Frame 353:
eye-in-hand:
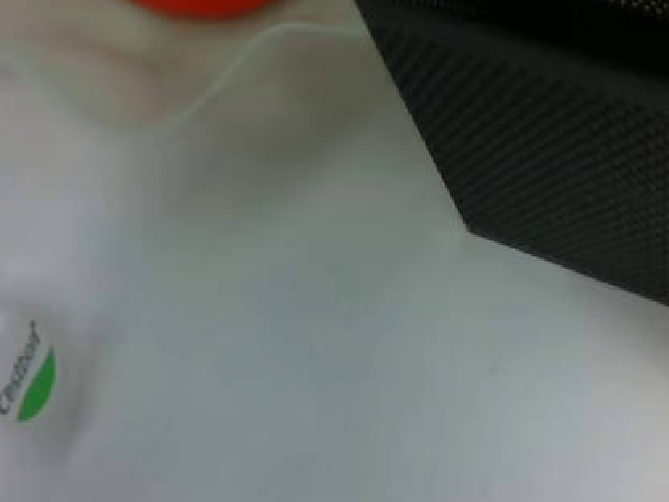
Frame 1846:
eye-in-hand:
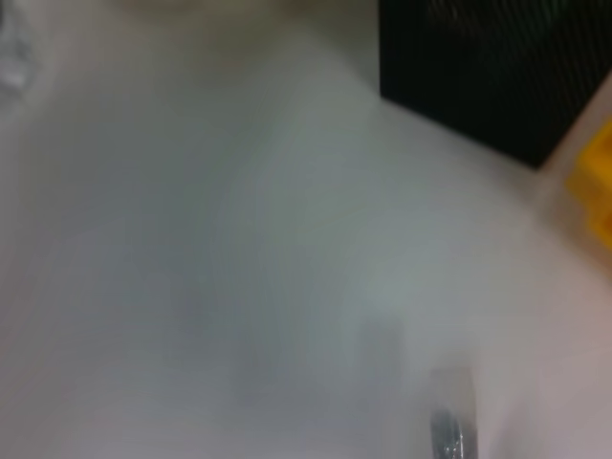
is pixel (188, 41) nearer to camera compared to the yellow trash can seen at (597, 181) No
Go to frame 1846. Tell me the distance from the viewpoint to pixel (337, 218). 237 millimeters
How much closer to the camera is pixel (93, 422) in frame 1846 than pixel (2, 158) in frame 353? 77 millimeters
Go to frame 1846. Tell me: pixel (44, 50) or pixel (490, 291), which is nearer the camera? Pixel (490, 291)
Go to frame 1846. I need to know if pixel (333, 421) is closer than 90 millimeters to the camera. No
